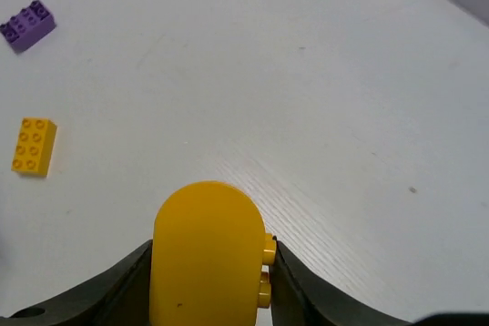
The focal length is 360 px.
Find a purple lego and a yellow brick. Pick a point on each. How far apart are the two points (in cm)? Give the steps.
Purple lego: pixel (25, 28), depth ≈ 43.0 cm
Yellow brick: pixel (35, 139), depth ≈ 39.3 cm
Difference in the image plane ≈ 14.7 cm
Depth difference = 43.0 - 39.3 = 3.7 cm
Total distance = √(difference in the image plane² + depth difference²) = √(14.7² + 3.7²) = 15.2 cm
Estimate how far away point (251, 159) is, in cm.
39.5
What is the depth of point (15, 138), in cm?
41.9
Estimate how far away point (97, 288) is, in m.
0.092
